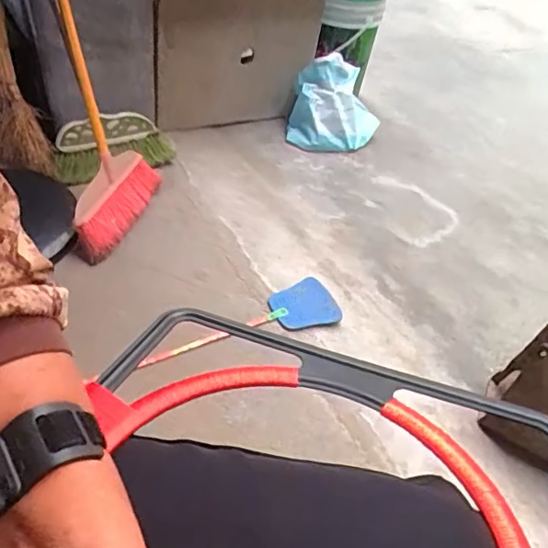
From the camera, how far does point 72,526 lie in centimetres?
22.5

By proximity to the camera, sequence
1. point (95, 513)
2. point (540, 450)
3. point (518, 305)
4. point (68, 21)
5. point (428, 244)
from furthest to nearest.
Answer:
point (428, 244) > point (518, 305) > point (68, 21) > point (540, 450) > point (95, 513)

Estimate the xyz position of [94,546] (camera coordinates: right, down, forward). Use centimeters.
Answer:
(-7.7, 11.7, 22.0)

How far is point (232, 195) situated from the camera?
5.039 ft

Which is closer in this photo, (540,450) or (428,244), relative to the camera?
(540,450)

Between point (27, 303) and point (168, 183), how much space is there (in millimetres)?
1161

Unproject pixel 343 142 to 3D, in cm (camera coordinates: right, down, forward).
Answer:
(24.1, -45.4, 177.5)

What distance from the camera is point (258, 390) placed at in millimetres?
988

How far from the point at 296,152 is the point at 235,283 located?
2.403 ft

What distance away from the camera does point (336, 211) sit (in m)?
1.528

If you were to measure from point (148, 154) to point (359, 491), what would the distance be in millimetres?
1330

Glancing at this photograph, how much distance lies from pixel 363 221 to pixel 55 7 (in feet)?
3.069

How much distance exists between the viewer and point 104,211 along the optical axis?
1.177 metres

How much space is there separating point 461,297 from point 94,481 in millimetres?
1117

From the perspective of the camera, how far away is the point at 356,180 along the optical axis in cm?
160.9

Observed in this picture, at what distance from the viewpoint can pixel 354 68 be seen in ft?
5.860

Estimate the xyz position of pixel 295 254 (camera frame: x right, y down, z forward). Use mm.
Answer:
(56, -52, 1335)

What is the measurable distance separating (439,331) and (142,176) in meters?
0.841

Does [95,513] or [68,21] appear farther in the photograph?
[68,21]

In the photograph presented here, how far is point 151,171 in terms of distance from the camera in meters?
1.398

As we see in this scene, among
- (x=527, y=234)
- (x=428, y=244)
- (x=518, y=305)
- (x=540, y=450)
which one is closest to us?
(x=540, y=450)

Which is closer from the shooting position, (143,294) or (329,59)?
(143,294)

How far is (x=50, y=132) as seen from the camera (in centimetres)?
129.9
